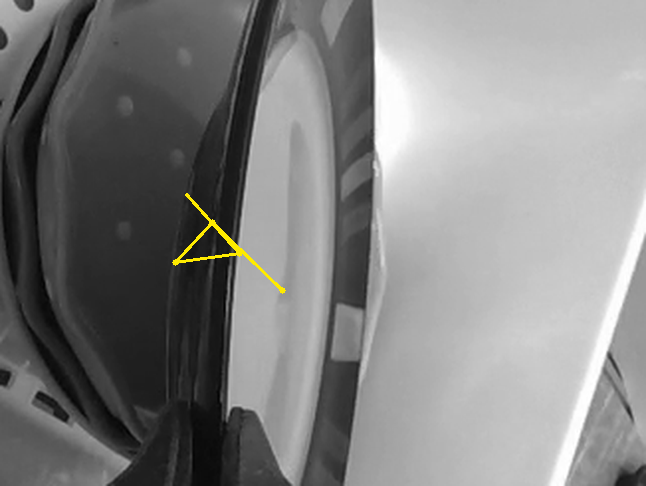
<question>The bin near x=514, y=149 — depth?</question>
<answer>The distance from the camera to the bin near x=514, y=149 comes out to 0.403 m.</answer>
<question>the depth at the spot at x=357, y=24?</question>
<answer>In this image, the depth of the spot at x=357, y=24 is roughly 0.254 m.</answer>
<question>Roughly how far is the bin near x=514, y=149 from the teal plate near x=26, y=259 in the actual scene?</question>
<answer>distance from the bin near x=514, y=149 to the teal plate near x=26, y=259 is roughly 0.257 m</answer>
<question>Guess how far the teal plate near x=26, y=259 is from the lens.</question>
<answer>The depth of the teal plate near x=26, y=259 is 0.230 m.</answer>
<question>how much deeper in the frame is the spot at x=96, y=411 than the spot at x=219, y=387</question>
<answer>The offset in depth of the spot at x=96, y=411 relative to the spot at x=219, y=387 is 0.112 m.</answer>
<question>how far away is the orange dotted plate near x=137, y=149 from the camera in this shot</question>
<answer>From the look of it, the orange dotted plate near x=137, y=149 is 0.255 m from the camera.</answer>
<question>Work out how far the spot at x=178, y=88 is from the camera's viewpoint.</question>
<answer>The depth of the spot at x=178, y=88 is 0.271 m.</answer>
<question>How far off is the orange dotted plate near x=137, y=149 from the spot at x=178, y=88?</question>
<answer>The distance of the spot at x=178, y=88 from the orange dotted plate near x=137, y=149 is about 0.030 m.</answer>
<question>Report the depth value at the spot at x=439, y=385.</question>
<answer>The distance from the camera to the spot at x=439, y=385 is 0.344 m.</answer>
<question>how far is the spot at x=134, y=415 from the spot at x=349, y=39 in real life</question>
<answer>The spot at x=134, y=415 lies at a distance from the spot at x=349, y=39 of about 0.138 m.</answer>
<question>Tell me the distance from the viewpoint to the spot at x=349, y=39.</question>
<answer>The camera is separated from the spot at x=349, y=39 by 0.254 m.</answer>
